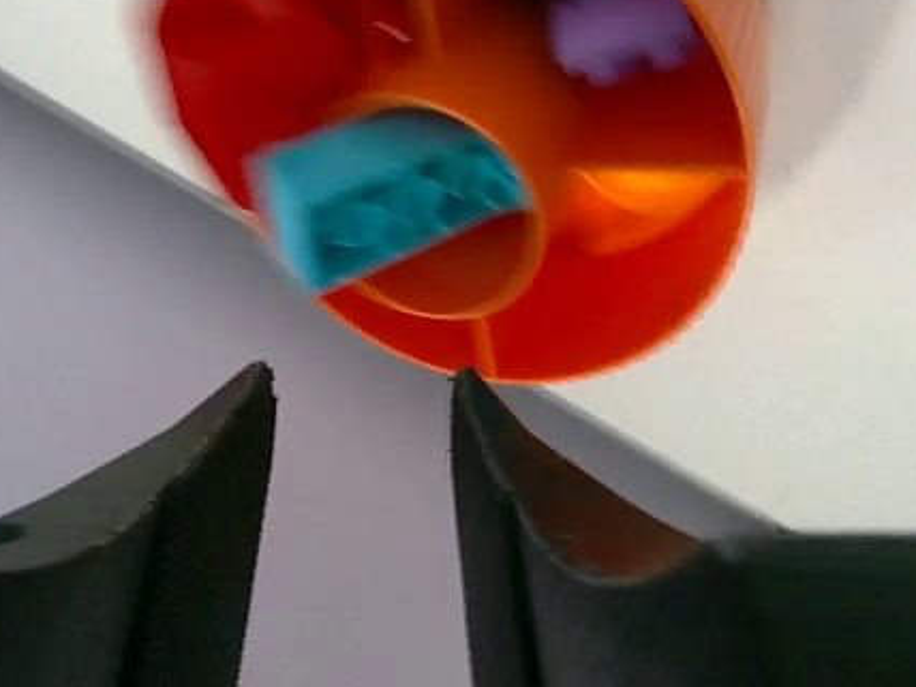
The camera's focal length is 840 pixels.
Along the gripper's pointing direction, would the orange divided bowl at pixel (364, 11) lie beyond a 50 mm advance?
Yes
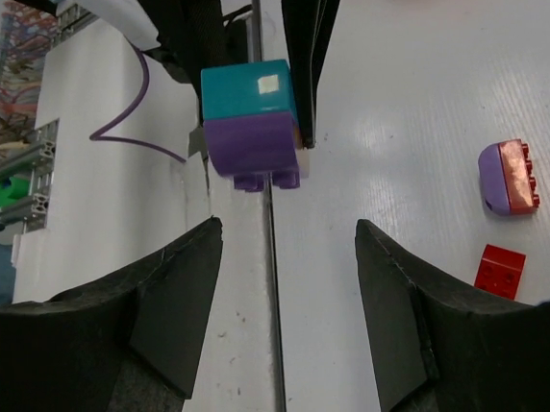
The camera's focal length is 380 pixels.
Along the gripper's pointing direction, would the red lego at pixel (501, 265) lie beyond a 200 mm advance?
No
